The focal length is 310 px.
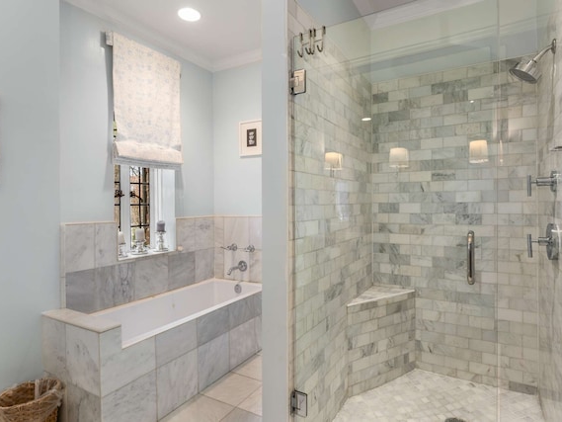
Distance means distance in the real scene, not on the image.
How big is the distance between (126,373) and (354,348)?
1.38 meters

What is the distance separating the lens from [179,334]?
85.1 inches

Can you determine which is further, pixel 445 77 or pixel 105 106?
pixel 105 106

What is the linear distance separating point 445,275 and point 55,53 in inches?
122

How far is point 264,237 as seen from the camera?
5.46ft

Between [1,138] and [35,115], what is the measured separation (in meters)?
0.25

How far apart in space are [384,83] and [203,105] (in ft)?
6.80

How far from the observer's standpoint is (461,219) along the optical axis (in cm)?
219

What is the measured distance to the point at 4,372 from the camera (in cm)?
187

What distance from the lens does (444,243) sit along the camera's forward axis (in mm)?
2282

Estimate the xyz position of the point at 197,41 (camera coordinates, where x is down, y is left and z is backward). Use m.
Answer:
(-1.70, 0.83, -3.16)

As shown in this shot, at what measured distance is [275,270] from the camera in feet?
5.37

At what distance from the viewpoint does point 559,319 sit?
135cm

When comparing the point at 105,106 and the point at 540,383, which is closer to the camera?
the point at 540,383

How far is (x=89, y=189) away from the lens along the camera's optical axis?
2.55 m

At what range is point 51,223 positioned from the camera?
2.11 metres

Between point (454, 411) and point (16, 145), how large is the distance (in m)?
3.11

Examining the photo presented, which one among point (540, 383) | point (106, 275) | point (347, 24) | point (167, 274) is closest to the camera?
point (540, 383)

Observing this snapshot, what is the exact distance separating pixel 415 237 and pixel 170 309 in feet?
7.66

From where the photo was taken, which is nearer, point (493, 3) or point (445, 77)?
point (493, 3)

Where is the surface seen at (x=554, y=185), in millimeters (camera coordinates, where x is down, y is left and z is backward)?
(-119, -1265, -1389)

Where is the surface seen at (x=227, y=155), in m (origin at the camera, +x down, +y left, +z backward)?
(-0.64, 0.61, -3.64)

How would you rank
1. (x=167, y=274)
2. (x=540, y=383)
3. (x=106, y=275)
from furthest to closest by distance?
(x=167, y=274) > (x=106, y=275) > (x=540, y=383)
